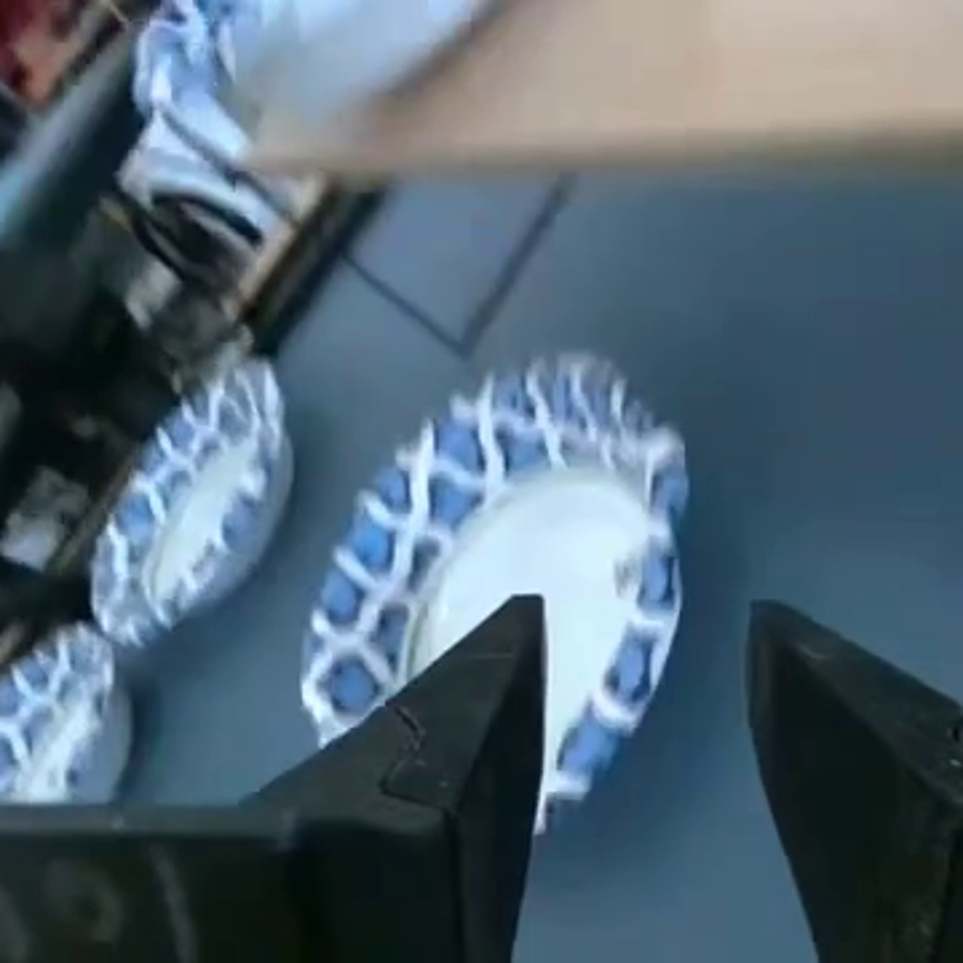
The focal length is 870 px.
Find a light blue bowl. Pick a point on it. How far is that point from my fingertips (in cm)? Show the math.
Where the fingertips would meet: pixel (646, 635), depth ≈ 10.9 cm
Light blue bowl: pixel (196, 512), depth ≈ 57.4 cm
Forward = object depth - fingertip depth = 57.4 - 10.9 = 46.5 cm
Right of the fingertips ≈ -25.4 cm
Down from the fingertips ≈ -0.2 cm
Straight-line distance = √(forward² + right² + down²) = √(46.5² + (-25.4)² + (-0.2)²) = 53.0 cm
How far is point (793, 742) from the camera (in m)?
0.087
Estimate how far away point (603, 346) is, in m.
0.403
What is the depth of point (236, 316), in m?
0.668
